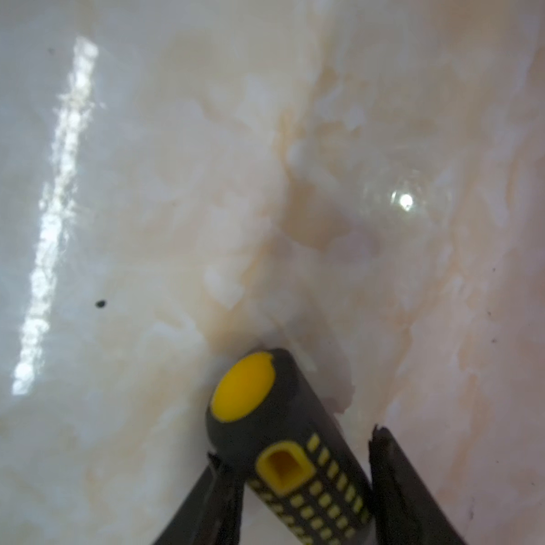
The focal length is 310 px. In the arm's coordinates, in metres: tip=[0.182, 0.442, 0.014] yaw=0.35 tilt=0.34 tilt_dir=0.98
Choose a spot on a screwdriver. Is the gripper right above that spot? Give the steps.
Screwdriver: at (284, 425)
Spot straight below the gripper: (300, 447)
Gap right in the image ~ -0.008 m
Gap up in the image ~ 0.024 m
Image right, in the arm's axes = (cos(yaw), sin(yaw)) = (cos(0.35), sin(0.35)) = (0.939, 0.343)
Image up, in the arm's axes = (-sin(yaw), cos(yaw)) = (-0.343, 0.939)
Move = gap right * image right + gap up * image up = -0.008 * (0.939, 0.343) + 0.024 * (-0.343, 0.939) = (-0.016, 0.020) m
Target = tip + move = (0.182, 0.442) + (-0.016, 0.020) = (0.166, 0.462) m
Length of the move = sqrt((-0.016)**2 + 0.020**2) = 0.026 m
Lined up (within 0.02 m)? 0.026 >= 0.02, so no
